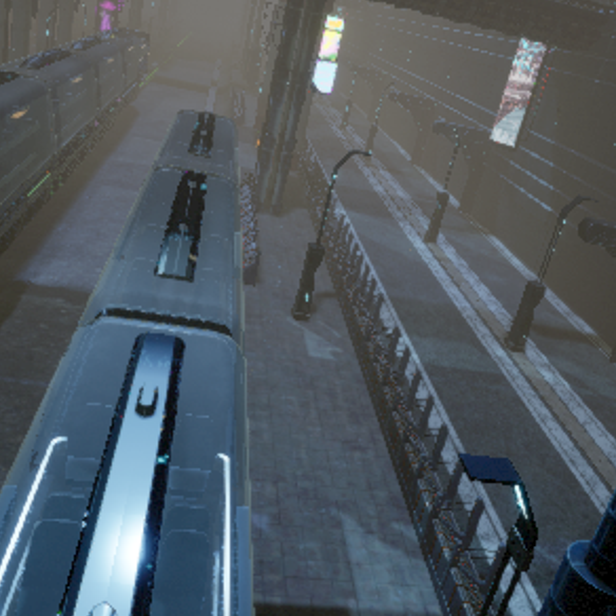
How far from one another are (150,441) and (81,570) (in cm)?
155

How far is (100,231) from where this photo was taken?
2793cm

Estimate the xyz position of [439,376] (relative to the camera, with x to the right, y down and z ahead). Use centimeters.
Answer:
(398, 200, 2033)

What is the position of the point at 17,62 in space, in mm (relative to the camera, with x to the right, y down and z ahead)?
(-15592, -13325, 36040)

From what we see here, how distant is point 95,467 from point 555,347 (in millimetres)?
19740

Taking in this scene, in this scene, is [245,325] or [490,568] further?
[245,325]

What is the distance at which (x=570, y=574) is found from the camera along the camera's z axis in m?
3.89

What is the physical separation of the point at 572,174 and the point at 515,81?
8391 millimetres

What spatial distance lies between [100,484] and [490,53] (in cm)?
4071

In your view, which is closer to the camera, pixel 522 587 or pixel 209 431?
pixel 209 431

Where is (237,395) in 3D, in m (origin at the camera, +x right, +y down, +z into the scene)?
(-1.74, 2.14, 17.09)

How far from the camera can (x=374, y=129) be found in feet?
156

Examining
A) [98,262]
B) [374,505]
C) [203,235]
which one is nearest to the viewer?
[374,505]

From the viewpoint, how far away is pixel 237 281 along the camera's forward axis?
23337mm

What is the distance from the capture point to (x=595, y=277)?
89.1 ft

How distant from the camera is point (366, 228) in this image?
3260 cm

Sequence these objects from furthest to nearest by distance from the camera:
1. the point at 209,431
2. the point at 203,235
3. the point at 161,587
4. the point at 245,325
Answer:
1. the point at 245,325
2. the point at 203,235
3. the point at 209,431
4. the point at 161,587

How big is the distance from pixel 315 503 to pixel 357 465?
1.80 meters

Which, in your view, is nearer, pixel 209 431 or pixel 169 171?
pixel 209 431

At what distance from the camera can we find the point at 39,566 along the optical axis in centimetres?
663

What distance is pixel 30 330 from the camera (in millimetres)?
19884

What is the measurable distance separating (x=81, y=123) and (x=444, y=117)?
84.5 feet

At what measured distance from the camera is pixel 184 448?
8.58 metres
